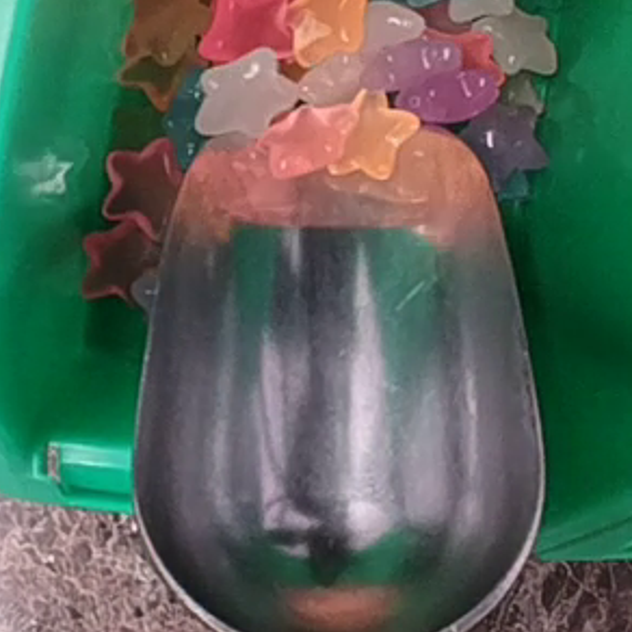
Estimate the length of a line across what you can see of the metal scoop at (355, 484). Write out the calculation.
Real span ≈ 5.6 cm
Edges: (136, 497), (542, 474)
Span in pixels = √((542 - 136)² + (497 - 474)²) = 407 px
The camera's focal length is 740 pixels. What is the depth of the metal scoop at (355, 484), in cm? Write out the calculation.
Distance = focal length × real span / span in pixels = 740 × 5.6 / 407 = 10.2 cm
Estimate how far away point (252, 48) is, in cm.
13.4
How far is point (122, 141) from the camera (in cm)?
14.3
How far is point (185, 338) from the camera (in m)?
0.106
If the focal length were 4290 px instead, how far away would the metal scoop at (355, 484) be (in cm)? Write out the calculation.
Distance = focal length × real span / span in pixels = 4290 × 5.6 / 407 = 59.0 cm
